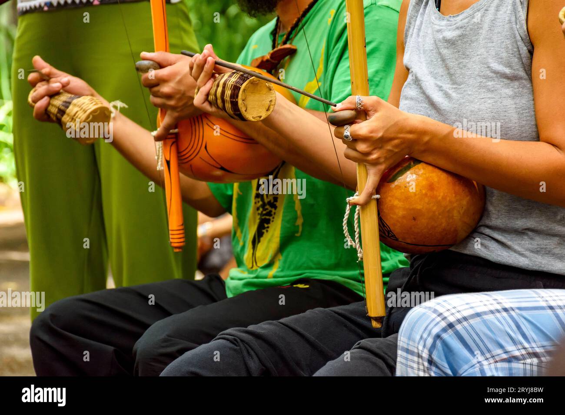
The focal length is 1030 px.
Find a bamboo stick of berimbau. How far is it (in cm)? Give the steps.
Location: (263, 78)
Opposite edges: (183, 50), (335, 104)
Apparent size = √((335 − 183)² + (104 − 50)²) = 161 px
Actual size ≈ 24.6 cm
Depth = focal length × actual size ÷ apparent size = 1030 × 24.6 ÷ 161 = 157.4 cm
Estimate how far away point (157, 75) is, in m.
1.70
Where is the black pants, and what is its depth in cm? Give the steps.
Location: (158, 322)
Opposite edges: (32, 347), (357, 295)
Apparent size = √((357 − 32)² + (347 − 295)²) = 329 px
Actual size ≈ 59.7 cm
Depth = focal length × actual size ÷ apparent size = 1030 × 59.7 ÷ 329 = 186.9 cm
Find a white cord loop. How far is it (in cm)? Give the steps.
Location: (355, 225)
Opposite edges: (355, 192), (357, 261)
Apparent size = √((357 − 355)² + (261 − 192)²) = 69 px
Actual size ≈ 10.4 cm
Depth = focal length × actual size ÷ apparent size = 1030 × 10.4 ÷ 69 = 155.2 cm
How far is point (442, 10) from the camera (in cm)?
162.0
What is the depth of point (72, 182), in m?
2.33
